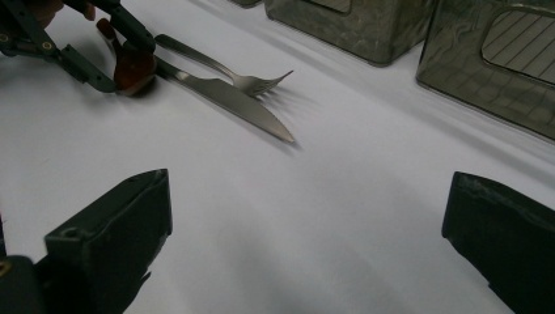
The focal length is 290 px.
Question: Give me the direct distance from the knife seen at column 229, row 101 to the fork seen at column 253, row 81. (Unit: centimeters) No need to be exact.
Answer: approximately 3 cm

Question: distance camera the point at column 443, row 203
(Unit: centimeters) No need to be exact.
Answer: approximately 14 cm

Question: The knife seen at column 229, row 101 is less than 30 cm from camera, true?
Answer: yes

Question: Give me the depth of the fork seen at column 253, row 81. (Unit: centimeters) No need to be exact.
Answer: approximately 22 cm

Question: Please estimate how far the point at column 415, row 266 lies from the point at column 64, row 42. (Unit: centimeters) No need to be exact.
Answer: approximately 40 cm

Question: distance camera the point at column 445, row 84
(Unit: centimeters) No need to be exact.
Answer: approximately 18 cm

Question: Kindly provide the distance between the point at column 101, row 46 and the point at column 176, row 293. (Unit: centimeters) No need to be exact.
Answer: approximately 28 cm

